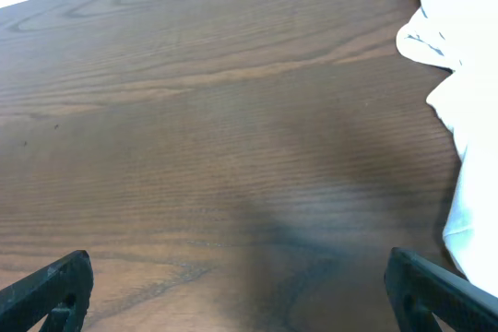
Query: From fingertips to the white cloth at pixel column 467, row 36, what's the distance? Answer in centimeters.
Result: Around 26.4 centimeters.
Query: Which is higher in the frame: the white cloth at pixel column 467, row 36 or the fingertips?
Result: The white cloth at pixel column 467, row 36.
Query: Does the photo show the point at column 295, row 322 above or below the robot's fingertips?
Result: Below.
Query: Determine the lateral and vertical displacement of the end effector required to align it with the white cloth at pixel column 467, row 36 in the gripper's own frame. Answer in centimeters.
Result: Right 17.9 centimeters / up 6.6 centimeters.
